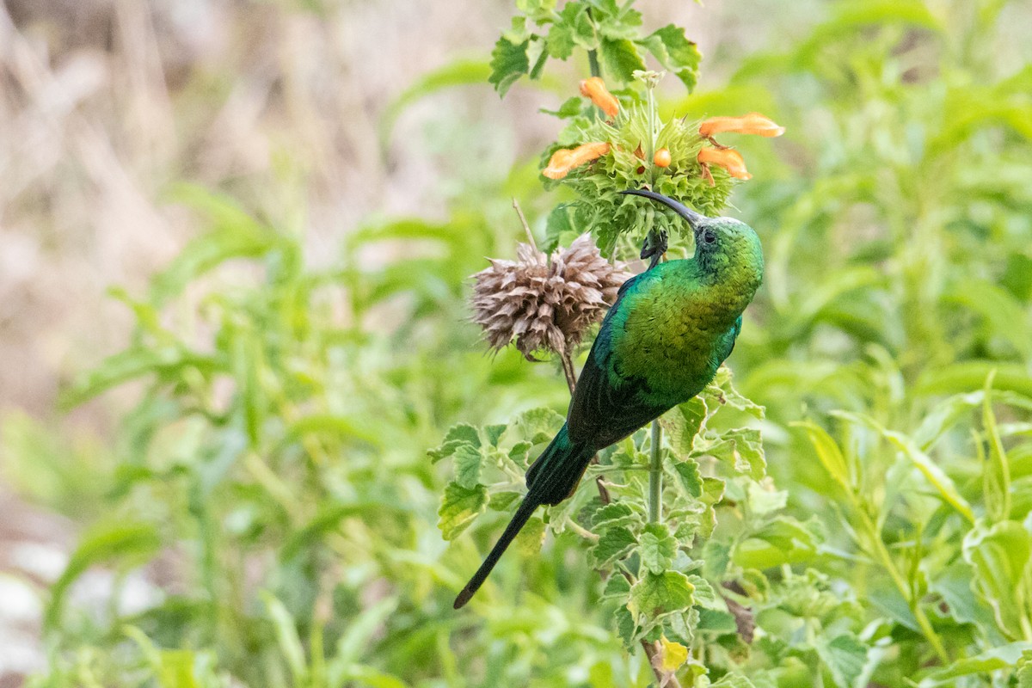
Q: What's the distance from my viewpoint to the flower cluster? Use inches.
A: 16.8
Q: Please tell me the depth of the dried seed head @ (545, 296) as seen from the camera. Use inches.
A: 17.5
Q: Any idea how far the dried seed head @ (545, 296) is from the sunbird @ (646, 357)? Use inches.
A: 1.4
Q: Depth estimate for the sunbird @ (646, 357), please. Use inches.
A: 16.9
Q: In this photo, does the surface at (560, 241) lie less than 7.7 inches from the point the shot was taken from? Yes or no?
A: no
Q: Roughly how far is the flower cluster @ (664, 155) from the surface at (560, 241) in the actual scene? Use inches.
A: 2.2
